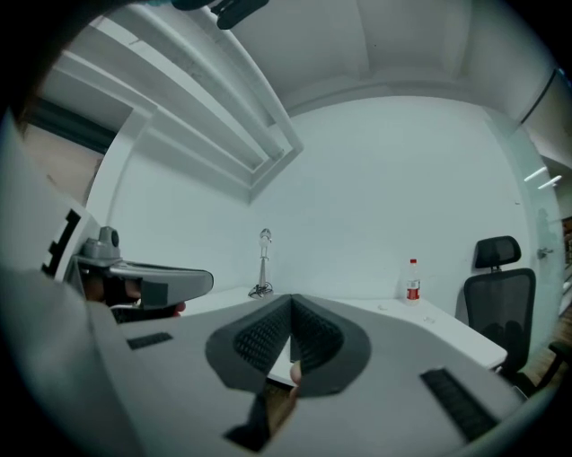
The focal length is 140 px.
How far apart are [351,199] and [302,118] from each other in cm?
102.2

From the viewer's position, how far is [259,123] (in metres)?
0.82

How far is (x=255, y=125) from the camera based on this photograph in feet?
2.64

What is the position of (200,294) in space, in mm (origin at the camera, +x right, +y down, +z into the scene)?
(-88, 67, 118)

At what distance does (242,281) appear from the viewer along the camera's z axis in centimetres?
104.1

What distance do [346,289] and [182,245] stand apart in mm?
994

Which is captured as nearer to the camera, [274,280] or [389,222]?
[389,222]

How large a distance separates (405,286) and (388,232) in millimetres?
331

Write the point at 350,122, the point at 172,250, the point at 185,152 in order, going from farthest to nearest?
the point at 350,122 > the point at 185,152 > the point at 172,250

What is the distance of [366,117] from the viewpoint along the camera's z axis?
0.84 meters

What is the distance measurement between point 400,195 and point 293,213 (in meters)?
0.72

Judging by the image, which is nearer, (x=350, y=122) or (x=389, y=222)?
(x=389, y=222)

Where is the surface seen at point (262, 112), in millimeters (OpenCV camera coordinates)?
(-292, -1405, 1338)

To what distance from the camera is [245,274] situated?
3.518 ft

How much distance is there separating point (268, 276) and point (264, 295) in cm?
22.4

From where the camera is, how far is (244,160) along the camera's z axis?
1166 mm

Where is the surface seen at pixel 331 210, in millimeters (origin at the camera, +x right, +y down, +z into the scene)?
(300, -118, 855)

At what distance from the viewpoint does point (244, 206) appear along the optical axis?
1.16 metres

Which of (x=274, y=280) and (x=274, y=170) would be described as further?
(x=274, y=170)

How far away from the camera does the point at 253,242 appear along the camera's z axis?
1.09 meters

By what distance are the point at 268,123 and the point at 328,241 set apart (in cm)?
149.5

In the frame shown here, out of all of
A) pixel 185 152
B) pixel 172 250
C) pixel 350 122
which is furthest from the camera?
pixel 350 122

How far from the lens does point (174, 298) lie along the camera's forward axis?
0.304 feet
